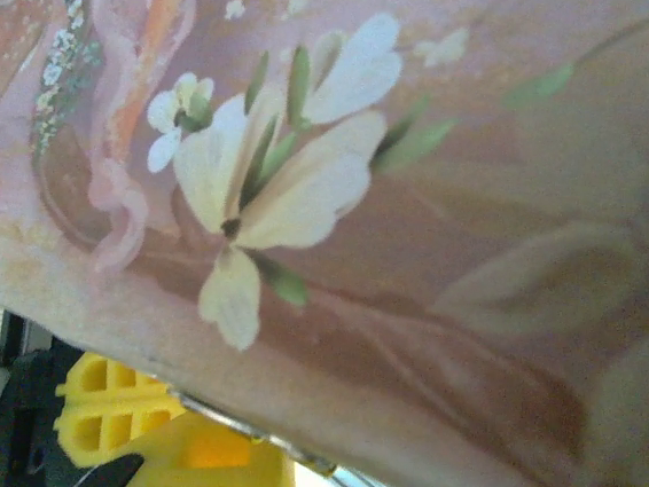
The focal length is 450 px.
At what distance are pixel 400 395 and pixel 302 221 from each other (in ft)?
0.098

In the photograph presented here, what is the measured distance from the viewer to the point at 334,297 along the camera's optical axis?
2.62 inches

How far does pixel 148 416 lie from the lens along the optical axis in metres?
0.144

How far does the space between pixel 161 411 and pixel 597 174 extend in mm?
139

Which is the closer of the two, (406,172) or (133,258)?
(406,172)

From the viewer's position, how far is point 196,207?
8.6cm

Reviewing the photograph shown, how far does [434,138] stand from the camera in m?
0.065

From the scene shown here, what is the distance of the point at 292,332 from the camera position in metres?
0.068

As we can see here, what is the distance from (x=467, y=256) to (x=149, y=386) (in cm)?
12.3

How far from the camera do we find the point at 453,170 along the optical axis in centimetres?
6.3

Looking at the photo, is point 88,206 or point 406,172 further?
point 88,206

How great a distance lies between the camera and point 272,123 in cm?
8.0

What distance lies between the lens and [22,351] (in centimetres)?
17.1

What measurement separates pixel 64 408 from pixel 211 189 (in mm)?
115

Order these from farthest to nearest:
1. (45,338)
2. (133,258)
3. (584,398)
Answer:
(45,338) → (133,258) → (584,398)

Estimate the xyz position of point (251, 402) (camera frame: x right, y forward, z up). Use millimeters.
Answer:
(-11, 68, -24)

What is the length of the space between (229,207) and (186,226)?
0.45 inches

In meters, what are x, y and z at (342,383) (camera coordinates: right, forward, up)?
(0.003, 0.063, -0.019)

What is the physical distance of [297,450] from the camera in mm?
65

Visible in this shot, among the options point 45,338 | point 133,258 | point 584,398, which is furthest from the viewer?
point 45,338

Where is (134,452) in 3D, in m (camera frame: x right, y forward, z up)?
(-0.027, 0.066, -0.030)
